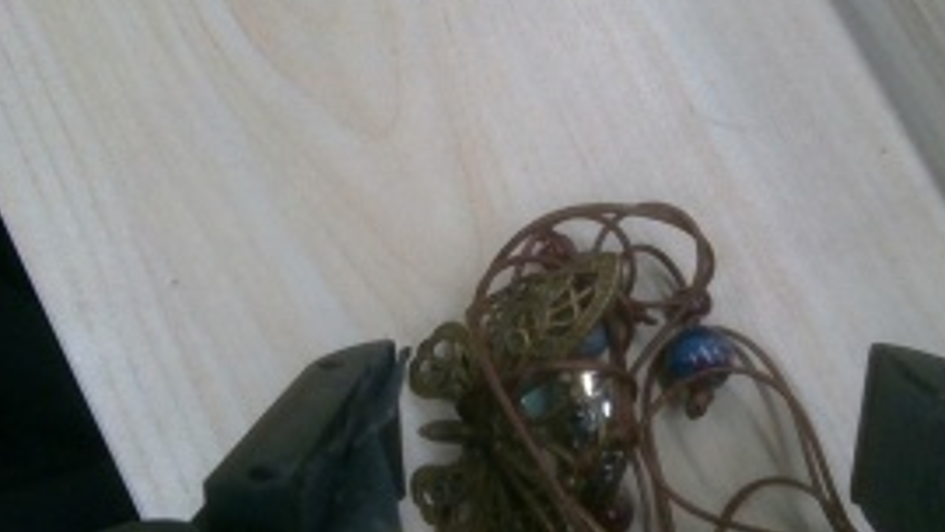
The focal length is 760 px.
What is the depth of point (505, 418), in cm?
10.7
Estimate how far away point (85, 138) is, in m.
0.127
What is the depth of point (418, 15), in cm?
12.8
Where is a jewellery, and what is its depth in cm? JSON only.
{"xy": [582, 348], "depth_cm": 10.7}
